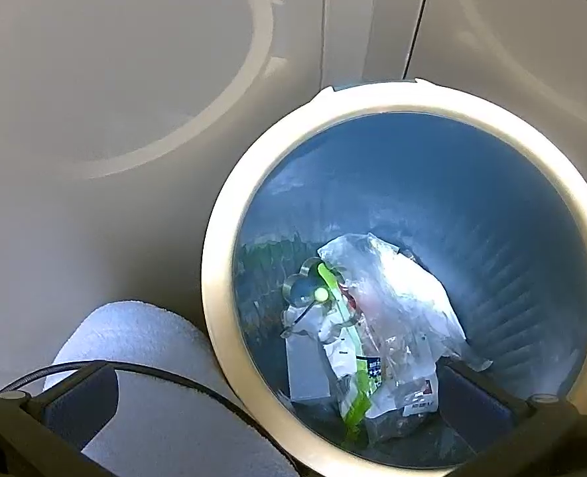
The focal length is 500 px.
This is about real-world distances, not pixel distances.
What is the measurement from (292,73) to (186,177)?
10.7cm

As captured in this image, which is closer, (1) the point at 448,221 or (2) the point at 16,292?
(2) the point at 16,292

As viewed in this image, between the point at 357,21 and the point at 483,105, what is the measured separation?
0.12 metres

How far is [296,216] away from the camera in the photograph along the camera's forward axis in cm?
43.9

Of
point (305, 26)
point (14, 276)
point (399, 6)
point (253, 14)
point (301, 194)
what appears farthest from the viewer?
point (301, 194)

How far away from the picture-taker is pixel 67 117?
0.19 m

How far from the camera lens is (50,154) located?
0.20 metres

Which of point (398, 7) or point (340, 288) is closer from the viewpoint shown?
point (398, 7)

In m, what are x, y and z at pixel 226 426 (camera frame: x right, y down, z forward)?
(-0.033, 0.093, 0.232)

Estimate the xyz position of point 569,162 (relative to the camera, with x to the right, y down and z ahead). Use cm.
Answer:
(20.5, -5.7, 32.6)

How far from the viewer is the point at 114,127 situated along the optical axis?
22.5 centimetres

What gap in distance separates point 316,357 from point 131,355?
0.823 ft

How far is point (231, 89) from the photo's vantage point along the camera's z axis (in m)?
0.29

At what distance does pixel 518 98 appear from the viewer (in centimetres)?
35.2

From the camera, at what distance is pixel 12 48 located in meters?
0.15

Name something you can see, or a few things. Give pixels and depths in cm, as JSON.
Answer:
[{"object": "round cream-rimmed bin", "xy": [223, 228], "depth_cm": 30.3}]

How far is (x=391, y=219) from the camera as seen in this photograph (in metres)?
0.50
